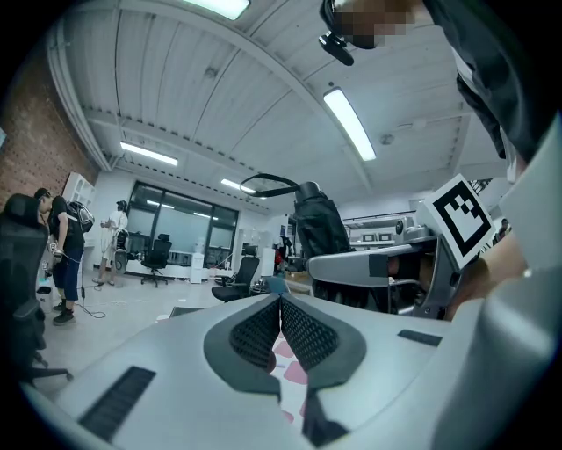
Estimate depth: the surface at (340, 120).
That's 1.17 m.
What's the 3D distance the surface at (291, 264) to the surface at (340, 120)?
Somewhere around 4.76 m.
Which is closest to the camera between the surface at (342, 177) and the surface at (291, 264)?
The surface at (342, 177) is closer.
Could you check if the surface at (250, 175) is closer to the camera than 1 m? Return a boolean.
false
